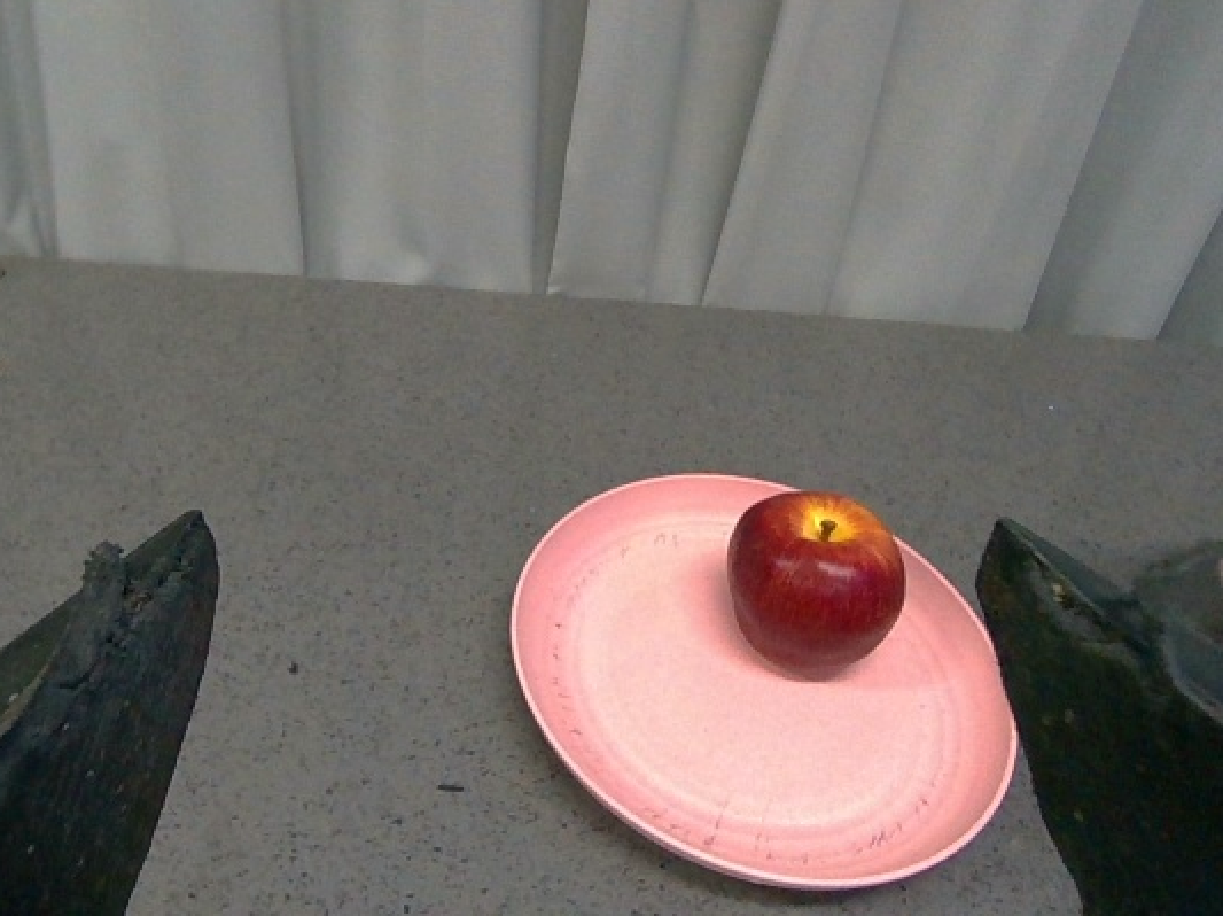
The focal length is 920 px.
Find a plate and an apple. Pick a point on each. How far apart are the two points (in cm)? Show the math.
Plate: pixel (852, 779), depth ≈ 38.7 cm
Apple: pixel (815, 565), depth ≈ 39.9 cm
Gap across the image ≈ 9.0 cm
Depth gap = 39.9 - 38.7 = 1.2 cm
Straight-line distance = √(gap across the image² + depth gap²) = √(9.0² + 1.2²) = 9.1 cm
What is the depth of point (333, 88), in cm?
66.9
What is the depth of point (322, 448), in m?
0.560
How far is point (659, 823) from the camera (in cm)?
36.1
